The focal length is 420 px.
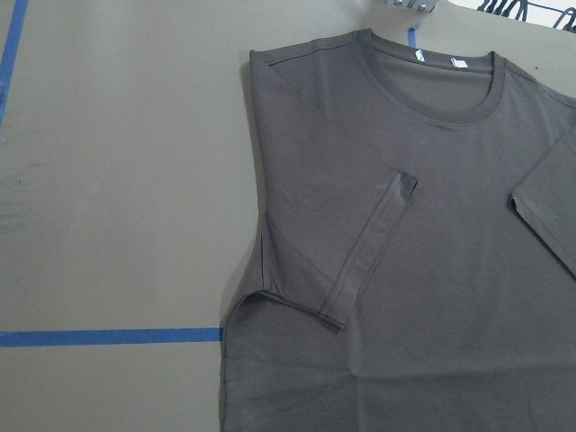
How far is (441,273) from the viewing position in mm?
394

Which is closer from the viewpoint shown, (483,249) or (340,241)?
(340,241)

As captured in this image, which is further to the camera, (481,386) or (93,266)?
(481,386)

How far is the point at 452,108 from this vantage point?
475 mm

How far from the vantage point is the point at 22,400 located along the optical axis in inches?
10.75

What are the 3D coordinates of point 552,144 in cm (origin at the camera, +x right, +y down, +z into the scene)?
(31.5, -8.8, 49.8)

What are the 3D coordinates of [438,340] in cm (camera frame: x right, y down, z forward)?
(13.3, 10.8, 37.0)

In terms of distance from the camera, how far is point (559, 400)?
382mm

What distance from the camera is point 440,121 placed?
460 millimetres

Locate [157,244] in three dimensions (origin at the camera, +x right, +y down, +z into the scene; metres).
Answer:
(-0.104, 0.020, 0.331)

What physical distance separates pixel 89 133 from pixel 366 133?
10.17 inches

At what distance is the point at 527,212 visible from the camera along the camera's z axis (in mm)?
448

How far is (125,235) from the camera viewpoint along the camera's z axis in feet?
1.073

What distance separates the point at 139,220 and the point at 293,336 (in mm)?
154

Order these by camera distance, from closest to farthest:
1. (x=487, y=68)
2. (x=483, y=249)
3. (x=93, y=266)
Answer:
(x=93, y=266)
(x=483, y=249)
(x=487, y=68)

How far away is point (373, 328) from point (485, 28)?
0.425 m

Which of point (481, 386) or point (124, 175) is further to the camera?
point (481, 386)

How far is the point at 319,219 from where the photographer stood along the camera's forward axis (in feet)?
1.240

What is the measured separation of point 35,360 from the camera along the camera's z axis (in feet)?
0.927

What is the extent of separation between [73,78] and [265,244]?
21.8 centimetres

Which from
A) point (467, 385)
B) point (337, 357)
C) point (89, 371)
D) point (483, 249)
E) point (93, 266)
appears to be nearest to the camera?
point (89, 371)

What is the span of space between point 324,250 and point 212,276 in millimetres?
100

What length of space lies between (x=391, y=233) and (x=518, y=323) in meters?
0.149
